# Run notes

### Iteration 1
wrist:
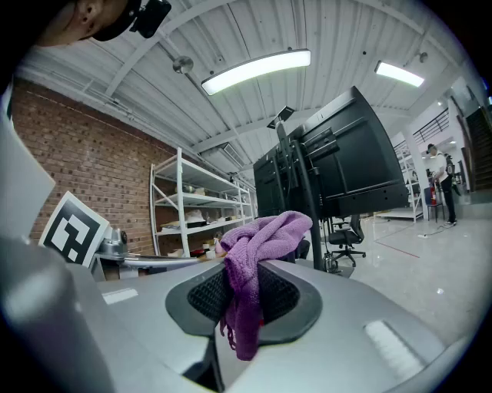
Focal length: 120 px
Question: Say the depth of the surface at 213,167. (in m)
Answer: 3.03 m.


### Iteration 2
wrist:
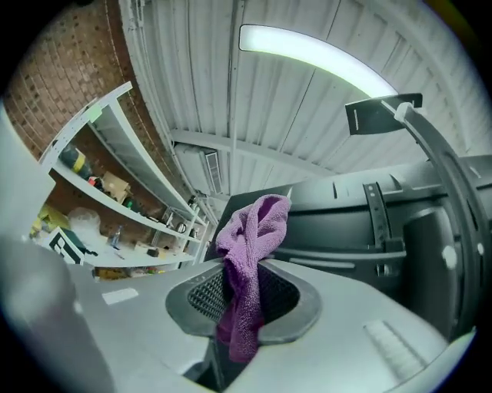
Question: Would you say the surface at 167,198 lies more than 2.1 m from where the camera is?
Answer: No.

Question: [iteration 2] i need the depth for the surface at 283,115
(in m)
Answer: 1.18 m.

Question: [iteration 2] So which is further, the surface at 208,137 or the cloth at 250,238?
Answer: The surface at 208,137.

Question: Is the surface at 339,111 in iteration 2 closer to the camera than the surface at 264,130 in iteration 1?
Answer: Yes.

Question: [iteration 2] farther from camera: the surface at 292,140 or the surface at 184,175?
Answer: The surface at 184,175.

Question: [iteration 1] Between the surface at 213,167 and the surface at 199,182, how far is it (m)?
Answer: 1.02 m.

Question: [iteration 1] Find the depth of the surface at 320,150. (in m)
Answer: 0.55 m.

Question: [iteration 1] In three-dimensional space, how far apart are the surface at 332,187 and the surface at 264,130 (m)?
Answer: 2.44 m.

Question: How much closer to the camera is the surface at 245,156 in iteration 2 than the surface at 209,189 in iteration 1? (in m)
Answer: 0.86 m.

